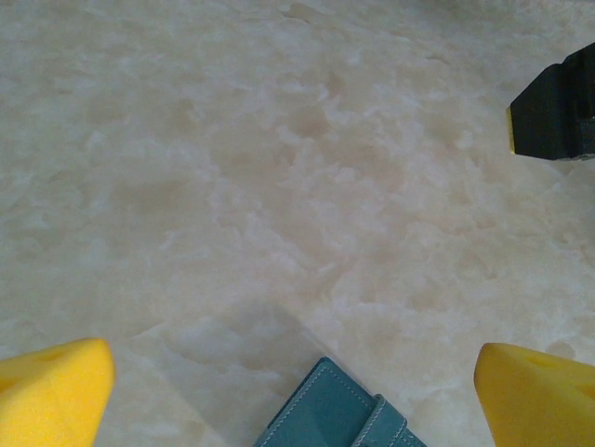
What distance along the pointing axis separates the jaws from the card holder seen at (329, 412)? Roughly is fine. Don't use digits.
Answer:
Eight centimetres.
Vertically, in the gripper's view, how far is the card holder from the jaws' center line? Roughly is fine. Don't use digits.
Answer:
Down: thirteen centimetres.
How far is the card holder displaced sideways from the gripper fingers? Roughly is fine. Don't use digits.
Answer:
Right: two centimetres.
